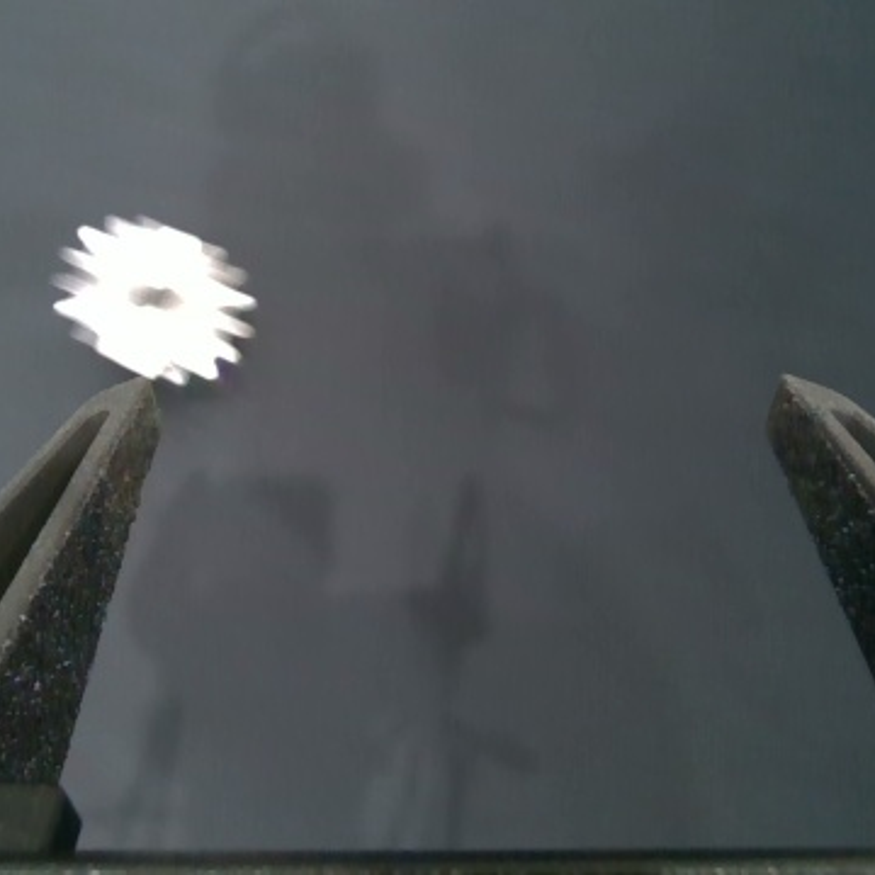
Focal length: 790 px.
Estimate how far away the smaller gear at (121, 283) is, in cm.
28.4
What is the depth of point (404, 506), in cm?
30.1
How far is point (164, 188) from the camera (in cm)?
28.9
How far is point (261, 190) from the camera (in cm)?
29.6
